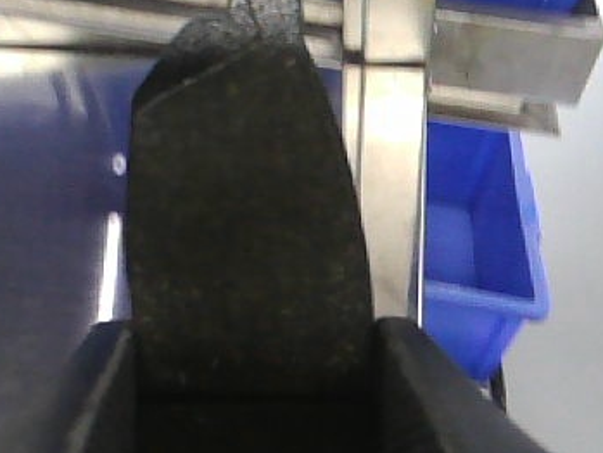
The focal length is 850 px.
Q: Compute the norm of the vector from the spot at pixel (239, 44) to the spot at pixel (268, 6). Measure in m.
A: 0.013 m.
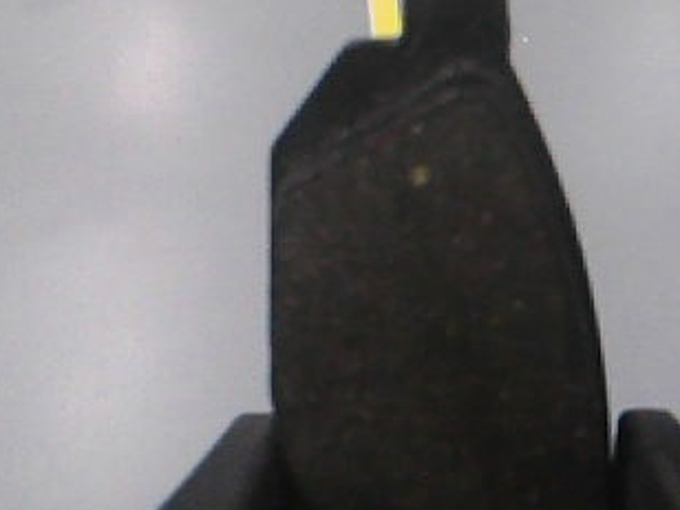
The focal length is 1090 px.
Q: Compute the norm of the vector from the spot at pixel (542, 34) to the spot at pixel (40, 489). Measure in m.
A: 1.166 m.
